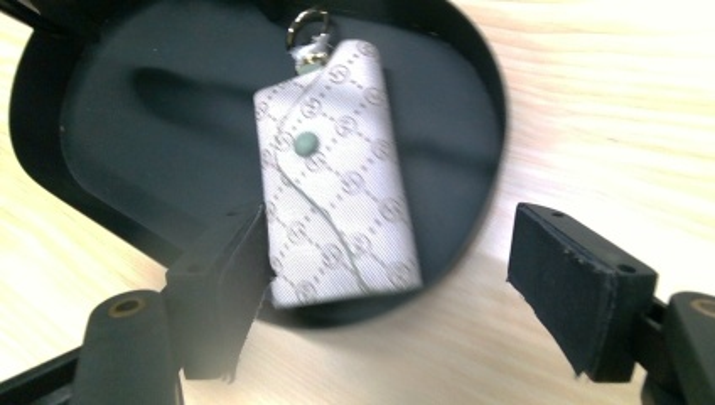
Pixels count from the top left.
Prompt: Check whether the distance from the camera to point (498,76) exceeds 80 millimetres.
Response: Yes.

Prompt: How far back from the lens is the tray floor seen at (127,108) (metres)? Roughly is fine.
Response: It's 0.23 metres away.

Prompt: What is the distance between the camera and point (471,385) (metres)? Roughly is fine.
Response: Looks like 0.14 metres.

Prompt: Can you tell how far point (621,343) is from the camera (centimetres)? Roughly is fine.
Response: Looks like 7 centimetres.

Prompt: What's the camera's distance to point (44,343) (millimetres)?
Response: Somewhere near 213 millimetres.

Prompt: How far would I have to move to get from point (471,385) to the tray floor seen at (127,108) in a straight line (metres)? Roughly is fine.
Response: My estimate is 0.24 metres.

